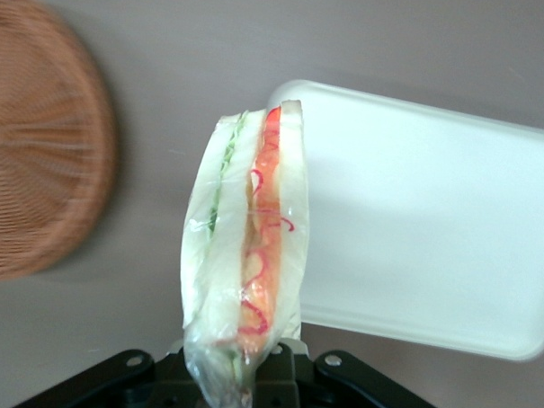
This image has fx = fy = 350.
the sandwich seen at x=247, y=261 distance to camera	11 centimetres
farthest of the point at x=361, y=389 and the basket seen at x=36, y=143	The basket seen at x=36, y=143
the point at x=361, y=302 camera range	41 centimetres
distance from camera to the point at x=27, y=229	38 centimetres
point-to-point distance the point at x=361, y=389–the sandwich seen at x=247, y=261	5 centimetres
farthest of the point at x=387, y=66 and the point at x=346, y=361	The point at x=387, y=66
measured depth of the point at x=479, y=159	37 centimetres
